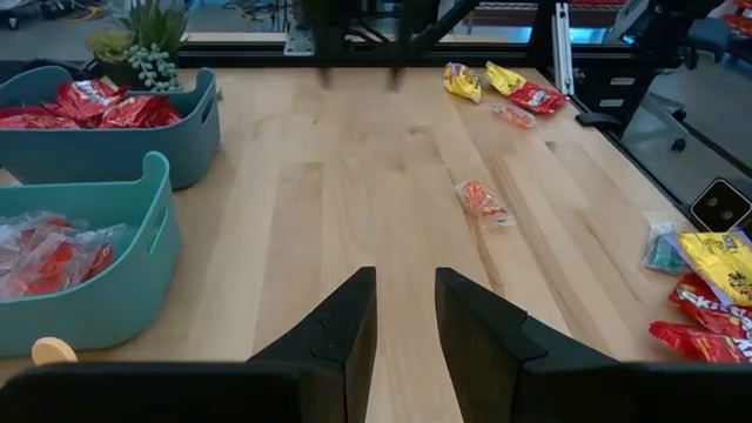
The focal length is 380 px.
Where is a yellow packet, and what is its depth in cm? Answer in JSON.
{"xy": [461, 78], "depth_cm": 57.8}
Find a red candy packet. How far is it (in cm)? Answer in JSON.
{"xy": [709, 347], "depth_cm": 24.4}
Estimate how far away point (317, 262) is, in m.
0.327
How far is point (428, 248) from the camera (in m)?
0.345
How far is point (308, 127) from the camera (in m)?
0.495
